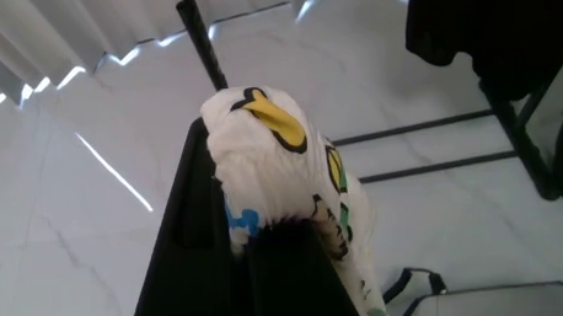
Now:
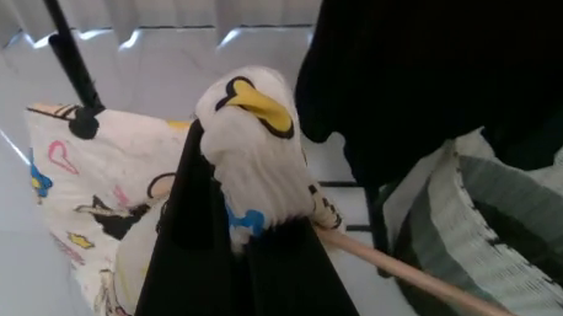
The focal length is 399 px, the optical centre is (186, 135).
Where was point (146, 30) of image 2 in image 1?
[222, 22]
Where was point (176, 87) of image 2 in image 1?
[264, 67]
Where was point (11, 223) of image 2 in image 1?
[141, 222]
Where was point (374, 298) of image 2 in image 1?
[544, 224]
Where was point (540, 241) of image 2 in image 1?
out of view
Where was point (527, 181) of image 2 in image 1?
out of view
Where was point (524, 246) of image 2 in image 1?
out of view
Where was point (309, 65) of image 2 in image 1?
out of view
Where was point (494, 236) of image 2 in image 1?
out of view
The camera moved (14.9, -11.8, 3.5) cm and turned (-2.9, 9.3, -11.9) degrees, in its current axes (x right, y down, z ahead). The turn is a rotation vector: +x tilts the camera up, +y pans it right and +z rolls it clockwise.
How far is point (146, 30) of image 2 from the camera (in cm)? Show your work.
In image 1: (222, 22)
Lens distortion: small
With the camera's turn undone = (222, 22) rotated by (2.9, -9.3, 11.9) degrees = (182, 4)
Disparity in x = 182 - 146 = 36 px
Pixels from centre = 182 - 186 = -4 px
Depth = (focal length * move right - pixels from centre * move ahead) / disparity = (399 * 14.9 - (-4) * 3.5) / 36 = (5945.1 - (-14)) / 36 = 5959.1 / 36 = 165.5 cm
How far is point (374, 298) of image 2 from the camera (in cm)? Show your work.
In image 1: (544, 224)
Lens distortion: too large to triangulate
Estimated depth ~ 109.2 cm
